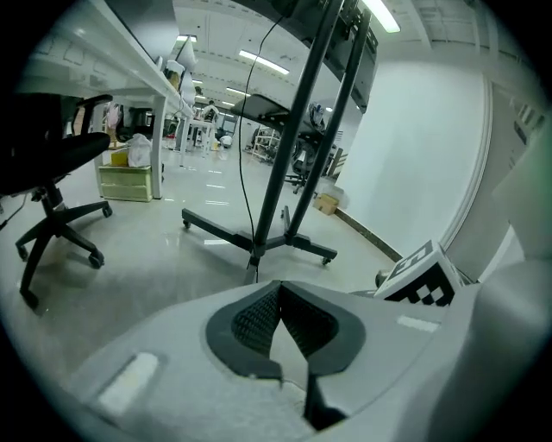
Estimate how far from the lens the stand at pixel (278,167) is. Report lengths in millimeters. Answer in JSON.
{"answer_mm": 387}

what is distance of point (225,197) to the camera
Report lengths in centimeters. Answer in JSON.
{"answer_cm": 110.9}

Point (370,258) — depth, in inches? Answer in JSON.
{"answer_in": 37.6}

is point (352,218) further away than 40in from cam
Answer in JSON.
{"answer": true}

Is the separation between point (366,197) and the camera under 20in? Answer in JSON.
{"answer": false}

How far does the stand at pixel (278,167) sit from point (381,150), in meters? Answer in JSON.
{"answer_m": 1.507}

